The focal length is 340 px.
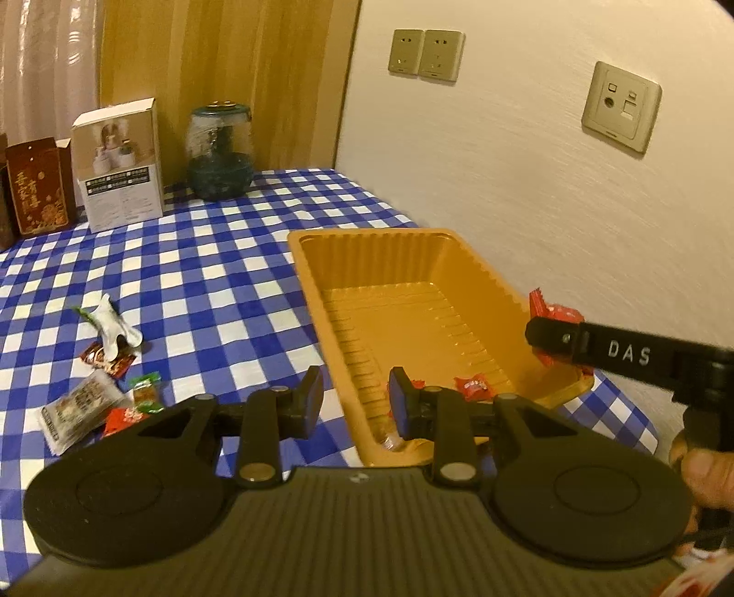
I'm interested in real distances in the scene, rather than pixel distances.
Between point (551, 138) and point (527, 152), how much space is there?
0.131ft

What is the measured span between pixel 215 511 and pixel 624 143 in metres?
0.417

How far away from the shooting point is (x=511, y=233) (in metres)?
0.421

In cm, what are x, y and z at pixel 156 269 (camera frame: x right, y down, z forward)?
(-25.2, -2.5, 37.7)

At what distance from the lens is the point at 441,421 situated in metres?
0.081

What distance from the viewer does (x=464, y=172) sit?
0.466 meters

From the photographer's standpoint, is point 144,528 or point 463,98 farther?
point 463,98

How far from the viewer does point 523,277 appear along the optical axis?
41.9cm

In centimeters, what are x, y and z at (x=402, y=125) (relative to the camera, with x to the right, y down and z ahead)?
(8.0, -28.9, 55.2)

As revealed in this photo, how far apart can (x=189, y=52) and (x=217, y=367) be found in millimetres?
548

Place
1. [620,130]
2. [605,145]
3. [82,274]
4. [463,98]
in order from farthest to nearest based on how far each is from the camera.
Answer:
[463,98], [82,274], [605,145], [620,130]

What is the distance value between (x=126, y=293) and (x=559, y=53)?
0.587 metres

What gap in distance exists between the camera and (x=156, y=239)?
428 mm

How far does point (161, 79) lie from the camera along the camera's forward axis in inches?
17.73

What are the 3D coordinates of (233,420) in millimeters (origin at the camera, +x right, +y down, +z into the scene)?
(-35, 38, 88)

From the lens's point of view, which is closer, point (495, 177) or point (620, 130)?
point (620, 130)

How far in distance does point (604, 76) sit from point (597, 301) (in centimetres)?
26.1

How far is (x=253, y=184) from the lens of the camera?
0.622 metres

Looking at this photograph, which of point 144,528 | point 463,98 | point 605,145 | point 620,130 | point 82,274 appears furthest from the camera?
point 463,98

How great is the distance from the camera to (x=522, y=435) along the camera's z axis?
69 mm

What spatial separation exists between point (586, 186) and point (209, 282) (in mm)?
451

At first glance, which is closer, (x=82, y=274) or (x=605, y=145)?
(x=605, y=145)

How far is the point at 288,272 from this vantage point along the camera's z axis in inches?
16.18
